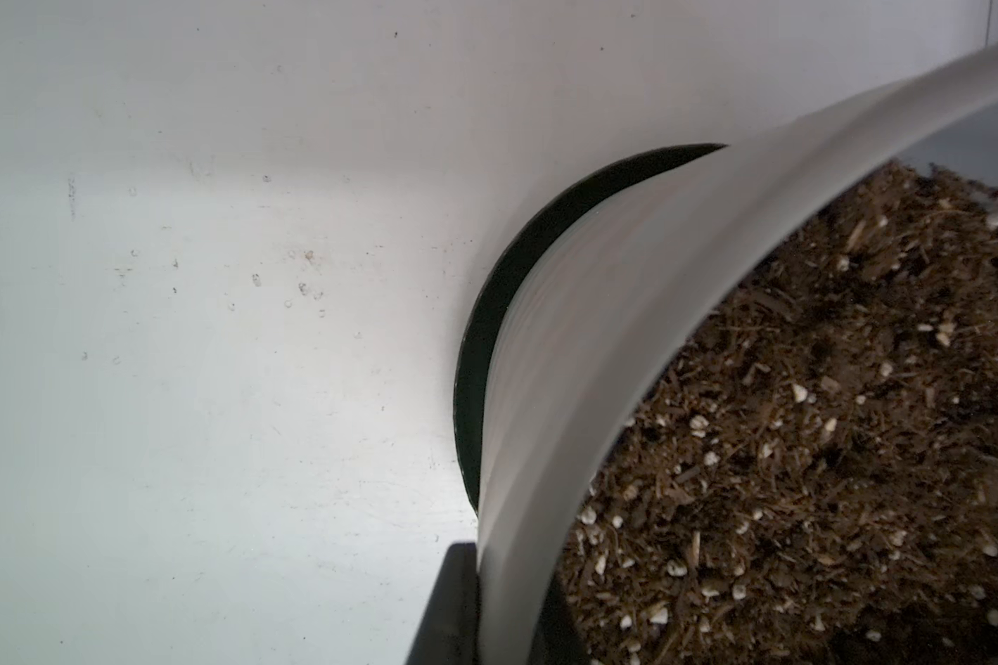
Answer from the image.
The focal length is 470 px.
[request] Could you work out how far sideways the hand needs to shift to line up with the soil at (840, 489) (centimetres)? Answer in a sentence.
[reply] The left/right displacement of the soil at (840, 489) relative to the tool tip is 12.0 centimetres right.
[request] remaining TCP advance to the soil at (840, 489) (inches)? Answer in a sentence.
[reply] Looking down the gripper's axis, the fingertips are behind the soil at (840, 489) by 2.3 inches.
